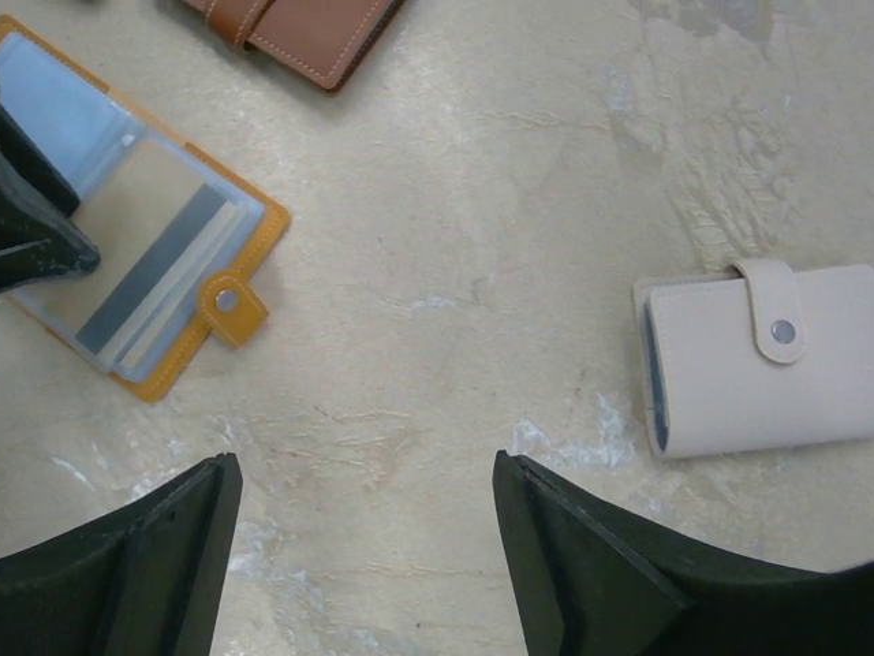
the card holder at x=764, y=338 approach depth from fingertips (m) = 0.09
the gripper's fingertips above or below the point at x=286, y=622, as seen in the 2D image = above
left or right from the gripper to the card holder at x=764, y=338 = right
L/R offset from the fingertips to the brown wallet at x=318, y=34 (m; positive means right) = -0.02
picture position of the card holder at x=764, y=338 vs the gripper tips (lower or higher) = higher
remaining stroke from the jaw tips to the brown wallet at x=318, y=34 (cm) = 19
